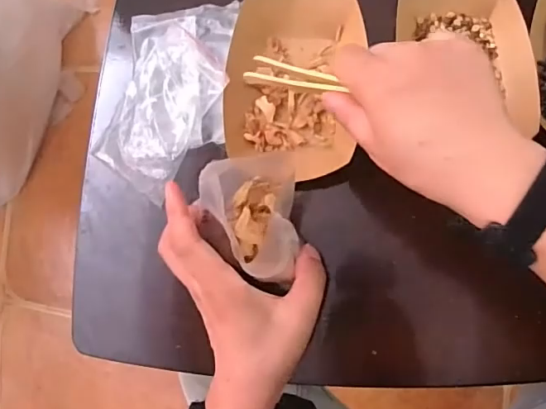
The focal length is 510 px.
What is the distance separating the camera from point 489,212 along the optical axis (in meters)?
0.26

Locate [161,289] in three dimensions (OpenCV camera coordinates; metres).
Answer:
(-0.099, 0.076, 0.441)

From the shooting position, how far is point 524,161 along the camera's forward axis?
250 mm

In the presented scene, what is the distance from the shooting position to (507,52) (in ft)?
1.34

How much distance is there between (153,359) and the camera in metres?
0.43

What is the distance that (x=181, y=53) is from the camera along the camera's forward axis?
439 millimetres

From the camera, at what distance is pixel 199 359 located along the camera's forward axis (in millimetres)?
429

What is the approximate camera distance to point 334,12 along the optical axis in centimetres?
42.9

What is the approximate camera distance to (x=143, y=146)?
0.44 meters

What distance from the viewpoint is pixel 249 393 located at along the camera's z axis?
359mm

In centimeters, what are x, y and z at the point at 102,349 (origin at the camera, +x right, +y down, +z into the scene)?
(-15.6, 13.4, 43.2)

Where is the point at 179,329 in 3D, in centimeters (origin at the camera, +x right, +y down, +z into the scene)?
(-8.3, 11.0, 43.1)
